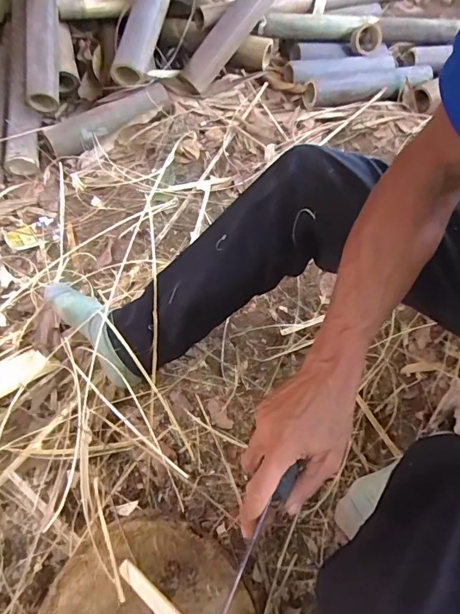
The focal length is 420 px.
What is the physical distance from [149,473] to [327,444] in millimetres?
408

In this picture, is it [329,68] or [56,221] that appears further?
[329,68]

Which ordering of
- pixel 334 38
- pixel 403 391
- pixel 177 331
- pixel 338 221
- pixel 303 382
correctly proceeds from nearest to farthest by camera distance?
pixel 303 382
pixel 338 221
pixel 177 331
pixel 403 391
pixel 334 38

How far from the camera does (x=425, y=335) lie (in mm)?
849

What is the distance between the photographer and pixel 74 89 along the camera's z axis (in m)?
1.02

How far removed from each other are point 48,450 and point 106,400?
0.12 meters

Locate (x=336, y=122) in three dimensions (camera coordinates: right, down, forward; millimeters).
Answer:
(272, -472, 1074)

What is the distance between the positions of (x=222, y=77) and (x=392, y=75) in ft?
1.52

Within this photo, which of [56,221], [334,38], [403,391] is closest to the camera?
[403,391]

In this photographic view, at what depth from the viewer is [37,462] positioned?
2.258ft

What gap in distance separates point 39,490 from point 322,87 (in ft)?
3.66

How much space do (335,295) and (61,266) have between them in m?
0.61

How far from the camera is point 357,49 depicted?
3.894ft

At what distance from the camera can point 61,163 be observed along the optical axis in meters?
0.95

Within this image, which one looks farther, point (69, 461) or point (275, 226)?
point (69, 461)

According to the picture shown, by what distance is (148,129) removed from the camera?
1.04 metres

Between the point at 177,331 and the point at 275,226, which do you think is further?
the point at 177,331

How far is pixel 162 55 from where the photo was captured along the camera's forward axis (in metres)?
1.13

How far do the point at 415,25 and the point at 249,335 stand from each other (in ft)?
3.63

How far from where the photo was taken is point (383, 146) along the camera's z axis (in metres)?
1.08

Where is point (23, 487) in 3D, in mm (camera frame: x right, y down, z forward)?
(-328, 286, 665)

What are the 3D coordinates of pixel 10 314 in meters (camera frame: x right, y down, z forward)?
(-0.423, 0.014, 0.795)

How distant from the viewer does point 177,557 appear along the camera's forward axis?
0.50 meters
